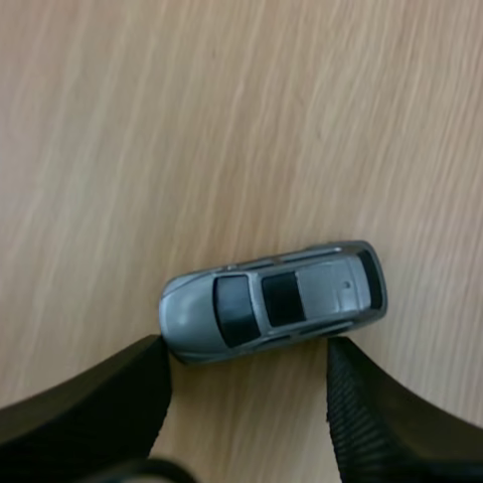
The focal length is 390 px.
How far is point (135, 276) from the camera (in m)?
0.117
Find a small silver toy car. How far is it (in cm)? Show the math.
Location: (275, 300)
Edges: (160, 326), (383, 278)
Size in the image = √((383 - 160)² + (326 - 278)²) = 228 px
Actual size ≈ 6.5 cm
Depth = focal length · actual size / size in the image = 390 · 6.5 / 228 = 11.1 cm
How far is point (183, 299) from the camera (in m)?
0.108
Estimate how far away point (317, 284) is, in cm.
10.9
